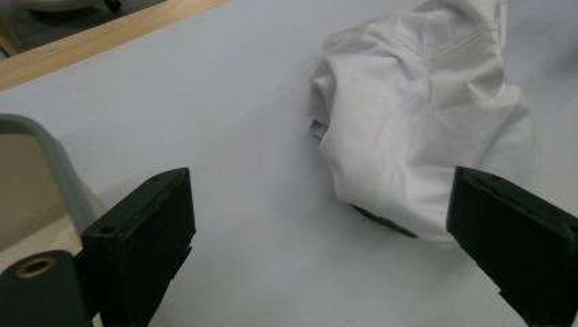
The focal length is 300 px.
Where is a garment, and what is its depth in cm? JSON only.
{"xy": [421, 123], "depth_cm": 17.3}
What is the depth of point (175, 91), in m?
0.296
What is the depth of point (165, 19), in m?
0.396
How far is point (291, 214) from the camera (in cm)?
22.0
